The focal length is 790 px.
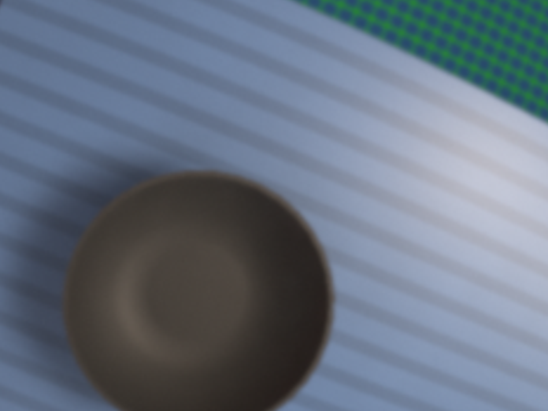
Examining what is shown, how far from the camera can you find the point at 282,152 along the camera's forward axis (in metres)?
0.44

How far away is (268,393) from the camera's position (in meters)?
0.42

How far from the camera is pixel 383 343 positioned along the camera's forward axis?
18.09 inches

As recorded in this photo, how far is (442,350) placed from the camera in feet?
1.52
